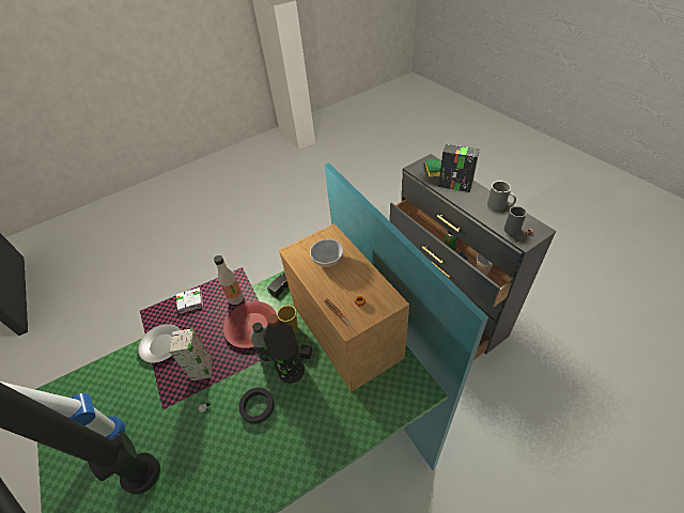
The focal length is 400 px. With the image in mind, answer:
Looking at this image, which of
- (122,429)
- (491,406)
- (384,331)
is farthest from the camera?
(491,406)

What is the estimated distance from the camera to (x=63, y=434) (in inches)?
31.69

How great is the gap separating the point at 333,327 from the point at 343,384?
30.2 cm

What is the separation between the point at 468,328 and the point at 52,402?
1065mm

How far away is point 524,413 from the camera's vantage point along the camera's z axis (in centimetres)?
202.4

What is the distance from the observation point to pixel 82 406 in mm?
1090

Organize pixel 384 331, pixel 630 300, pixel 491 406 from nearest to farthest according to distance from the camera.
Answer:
pixel 384 331, pixel 491 406, pixel 630 300

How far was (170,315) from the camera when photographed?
5.002 feet

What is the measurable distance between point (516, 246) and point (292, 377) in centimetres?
104.1

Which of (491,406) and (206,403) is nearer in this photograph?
(206,403)

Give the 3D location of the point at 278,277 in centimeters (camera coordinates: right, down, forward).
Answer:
(-24.6, 8.1, 156.7)

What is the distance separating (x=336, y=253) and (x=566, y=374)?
1631 mm

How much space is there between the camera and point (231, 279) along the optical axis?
1443mm

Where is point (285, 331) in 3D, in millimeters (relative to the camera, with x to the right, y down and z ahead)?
(-158, 212, 1138)

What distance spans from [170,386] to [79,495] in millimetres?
356

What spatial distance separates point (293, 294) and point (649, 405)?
74.57 inches

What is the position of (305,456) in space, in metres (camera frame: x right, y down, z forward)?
(-0.105, 0.573, 1.156)

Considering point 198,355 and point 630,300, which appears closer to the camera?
point 198,355

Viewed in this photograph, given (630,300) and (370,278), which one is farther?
(630,300)

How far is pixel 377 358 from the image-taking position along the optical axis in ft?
4.01

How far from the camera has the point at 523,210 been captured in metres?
1.66

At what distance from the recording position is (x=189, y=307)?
1518 mm

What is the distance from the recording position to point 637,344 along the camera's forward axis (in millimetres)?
2225
